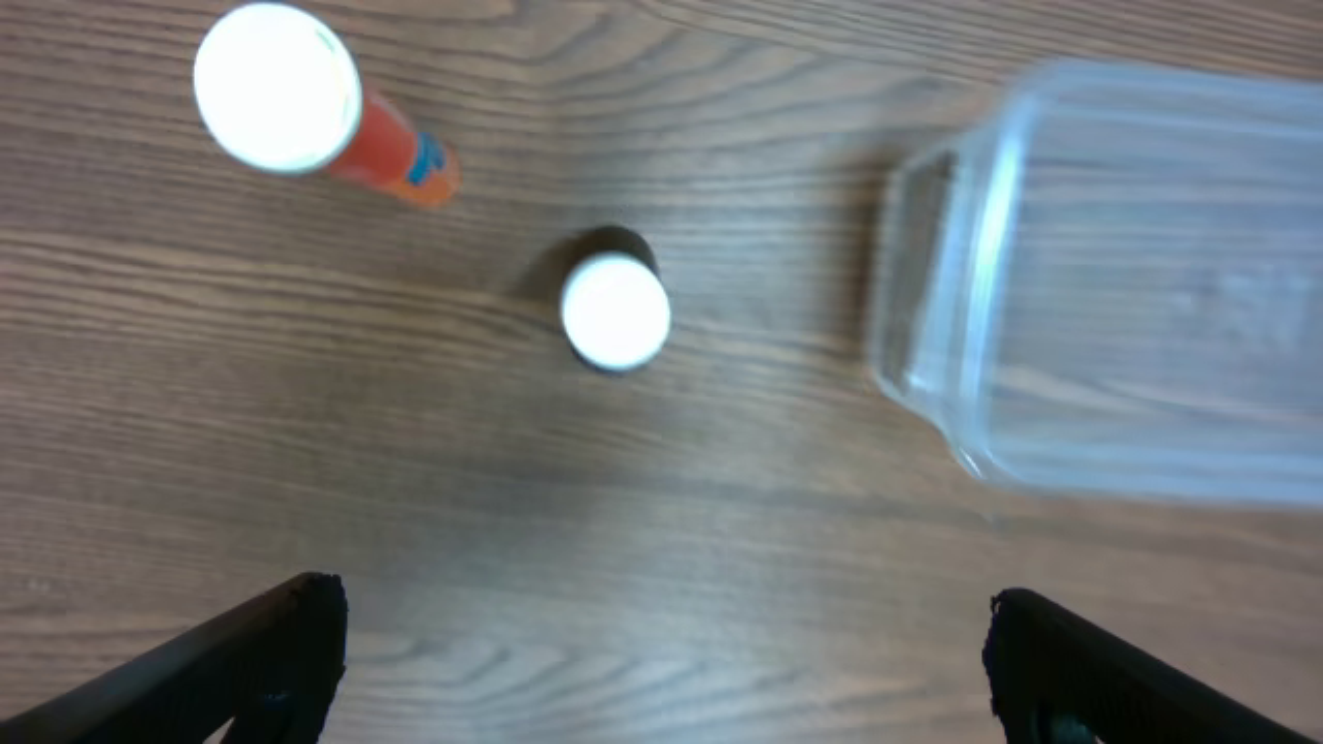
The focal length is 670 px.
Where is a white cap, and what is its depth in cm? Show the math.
Location: (278, 89)
Edge pixels: (195, 87), (360, 87)
Size in pixels = 360 − 195 = 165 px
Physical size ≈ 3.3 cm
Depth = focal length × physical size ÷ size in pixels = 670 × 3.3 ÷ 165 = 13.4 cm
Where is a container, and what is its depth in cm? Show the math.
Location: (1096, 323)
Edge pixels: (1092, 491), (1103, 64)
Size in pixels = √((1103 − 1092)² + (491 − 64)²) = 427 px
Physical size ≈ 20.1 cm
Depth = focal length × physical size ÷ size in pixels = 670 × 20.1 ÷ 427 = 31.5 cm
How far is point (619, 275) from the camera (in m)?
0.179
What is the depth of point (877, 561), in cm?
32.5
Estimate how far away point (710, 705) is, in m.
0.327
